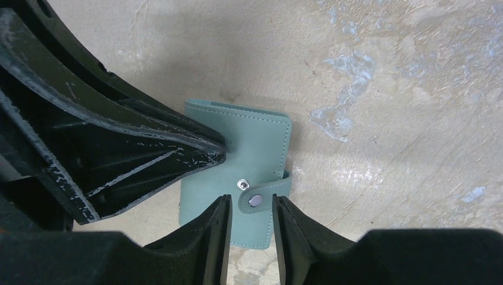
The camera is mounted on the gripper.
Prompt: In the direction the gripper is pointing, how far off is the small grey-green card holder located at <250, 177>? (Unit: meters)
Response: 0.038

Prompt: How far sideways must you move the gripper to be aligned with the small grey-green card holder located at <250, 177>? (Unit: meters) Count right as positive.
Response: -0.001

